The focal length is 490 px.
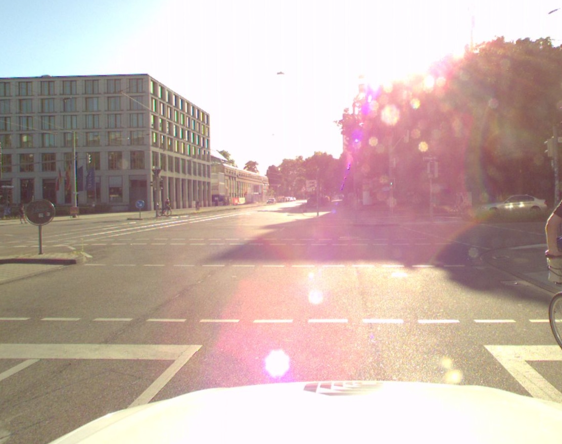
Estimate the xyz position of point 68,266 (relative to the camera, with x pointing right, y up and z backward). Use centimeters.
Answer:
(-475, -99, -1190)

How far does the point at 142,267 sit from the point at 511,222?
721 inches

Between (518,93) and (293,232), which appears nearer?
(293,232)

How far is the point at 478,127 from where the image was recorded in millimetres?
39869

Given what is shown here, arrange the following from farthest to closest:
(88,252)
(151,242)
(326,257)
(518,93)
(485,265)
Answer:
(518,93) > (151,242) > (88,252) > (326,257) > (485,265)

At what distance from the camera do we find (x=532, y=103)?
40.1 meters

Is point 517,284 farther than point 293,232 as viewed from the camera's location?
No

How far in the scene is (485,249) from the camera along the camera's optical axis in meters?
13.8

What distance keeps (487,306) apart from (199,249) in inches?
395

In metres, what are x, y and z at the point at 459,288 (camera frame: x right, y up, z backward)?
(3.11, -1.13, -8.27)

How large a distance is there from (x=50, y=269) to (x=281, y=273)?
16.7ft

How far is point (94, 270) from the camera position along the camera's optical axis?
11.2 m

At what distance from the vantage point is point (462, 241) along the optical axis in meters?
16.0

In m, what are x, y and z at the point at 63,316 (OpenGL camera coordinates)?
(-2.87, -1.24, -7.07)

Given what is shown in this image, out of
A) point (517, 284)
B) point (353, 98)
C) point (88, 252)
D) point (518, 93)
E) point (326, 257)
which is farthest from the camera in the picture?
point (353, 98)

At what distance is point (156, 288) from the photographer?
8848mm

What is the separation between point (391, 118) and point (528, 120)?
12.2 m

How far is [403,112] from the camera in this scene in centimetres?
4604

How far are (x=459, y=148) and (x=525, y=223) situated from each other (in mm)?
19884

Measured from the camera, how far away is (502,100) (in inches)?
1926

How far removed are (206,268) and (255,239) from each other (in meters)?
7.02

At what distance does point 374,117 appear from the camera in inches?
1806
